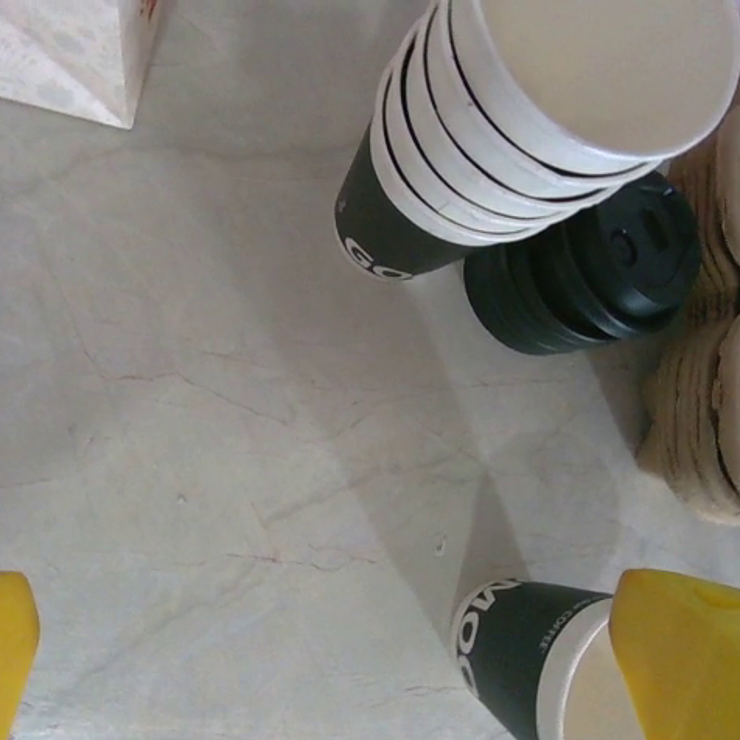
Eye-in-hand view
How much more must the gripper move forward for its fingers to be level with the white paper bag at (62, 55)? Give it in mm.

Still 226 millimeters.

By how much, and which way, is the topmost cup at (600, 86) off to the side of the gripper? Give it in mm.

78 millimeters right or so.

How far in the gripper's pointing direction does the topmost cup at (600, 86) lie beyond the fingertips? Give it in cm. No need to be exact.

That'd be 12 centimeters.

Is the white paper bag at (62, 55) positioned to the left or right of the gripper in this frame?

Left for the white paper bag at (62, 55).

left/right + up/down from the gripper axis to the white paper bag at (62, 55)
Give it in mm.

It's 110 millimeters left and 82 millimeters up.

